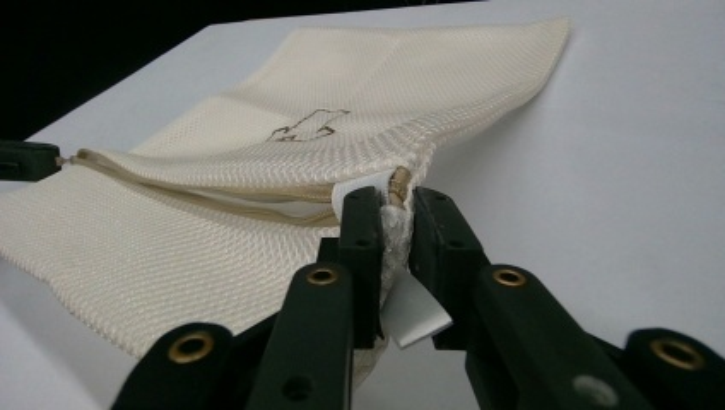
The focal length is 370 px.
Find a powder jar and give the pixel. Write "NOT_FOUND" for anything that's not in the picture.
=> NOT_FOUND
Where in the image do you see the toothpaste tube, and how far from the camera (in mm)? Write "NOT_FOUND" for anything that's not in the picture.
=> NOT_FOUND
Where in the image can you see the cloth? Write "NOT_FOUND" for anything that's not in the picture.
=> <171, 248>
